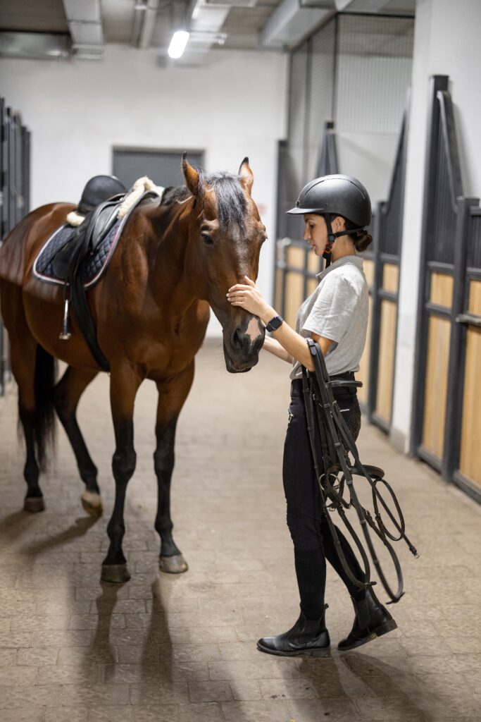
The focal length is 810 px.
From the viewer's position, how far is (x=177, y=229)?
110 inches

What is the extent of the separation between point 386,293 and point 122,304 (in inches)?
114

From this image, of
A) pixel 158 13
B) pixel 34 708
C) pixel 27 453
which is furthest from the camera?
pixel 158 13

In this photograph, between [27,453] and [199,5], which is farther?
[199,5]

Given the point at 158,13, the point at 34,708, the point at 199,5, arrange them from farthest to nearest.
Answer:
1. the point at 158,13
2. the point at 199,5
3. the point at 34,708

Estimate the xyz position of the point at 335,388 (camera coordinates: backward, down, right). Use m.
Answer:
(-2.31, 0.08, 0.27)

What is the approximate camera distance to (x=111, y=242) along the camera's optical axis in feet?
10.4

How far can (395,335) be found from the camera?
17.5 feet

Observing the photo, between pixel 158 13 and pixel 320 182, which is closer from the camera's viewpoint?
pixel 320 182

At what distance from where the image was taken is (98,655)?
2473 millimetres

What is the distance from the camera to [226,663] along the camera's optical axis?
245 cm

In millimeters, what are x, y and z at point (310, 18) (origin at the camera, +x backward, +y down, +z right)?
(-7340, -3092, 630)

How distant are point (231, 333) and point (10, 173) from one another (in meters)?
5.32

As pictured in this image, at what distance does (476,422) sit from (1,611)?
2.46 m

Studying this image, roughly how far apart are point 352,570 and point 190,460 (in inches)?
93.3

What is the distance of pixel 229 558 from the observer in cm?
331

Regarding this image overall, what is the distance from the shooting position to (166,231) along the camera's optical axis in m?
2.90

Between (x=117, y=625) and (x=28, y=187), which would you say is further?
(x=28, y=187)

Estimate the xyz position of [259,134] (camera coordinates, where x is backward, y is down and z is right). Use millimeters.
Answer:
(-9781, -2729, 229)

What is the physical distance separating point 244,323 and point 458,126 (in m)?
2.94

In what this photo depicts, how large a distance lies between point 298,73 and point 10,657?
26.7 feet

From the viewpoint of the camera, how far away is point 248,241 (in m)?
2.35

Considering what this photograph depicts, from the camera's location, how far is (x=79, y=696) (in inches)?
87.9
